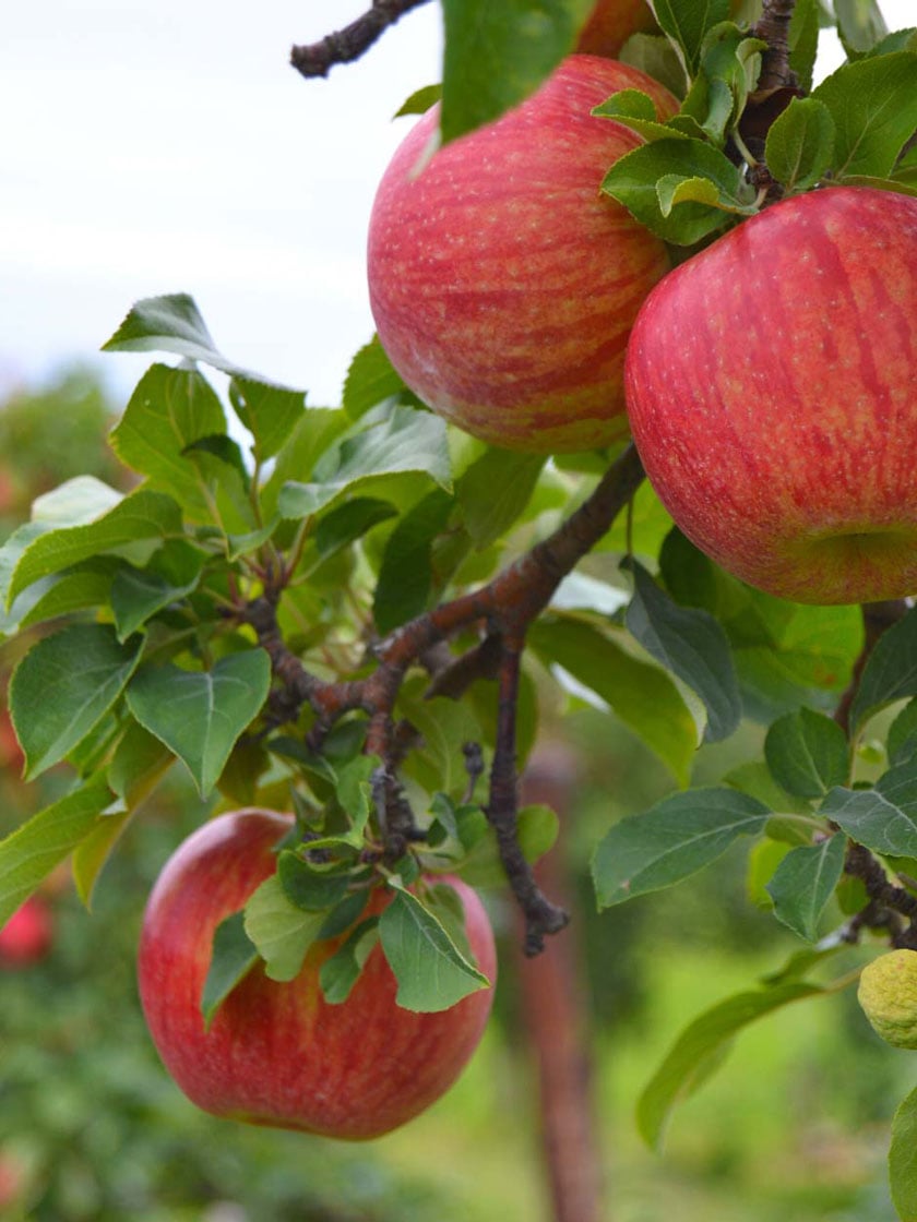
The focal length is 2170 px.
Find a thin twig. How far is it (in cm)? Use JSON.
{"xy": [508, 811], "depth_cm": 48.6}
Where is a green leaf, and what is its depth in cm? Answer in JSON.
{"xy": [173, 334], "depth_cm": 46.9}
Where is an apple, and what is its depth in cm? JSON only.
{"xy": [519, 264], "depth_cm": 42.0}
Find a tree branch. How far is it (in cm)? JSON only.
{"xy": [452, 680], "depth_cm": 52.7}
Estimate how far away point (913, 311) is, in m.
0.386
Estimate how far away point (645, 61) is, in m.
0.451
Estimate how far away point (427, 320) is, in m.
0.432
